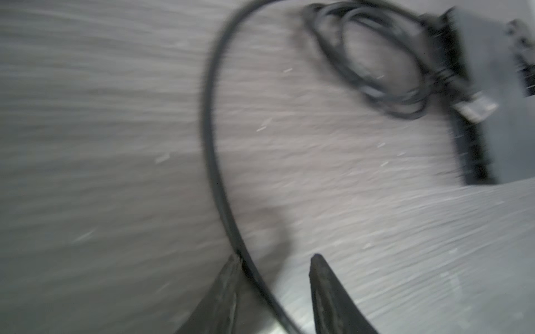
Tapping the coil at (370, 57) on its left side as the camera sees it: will that move the coil at (370, 57) away from the switch at (492, 72)?
A) no
B) yes
A
Does dragging the coil at (370, 57) leftward take it away from the middle of the image?
A) no
B) yes
A
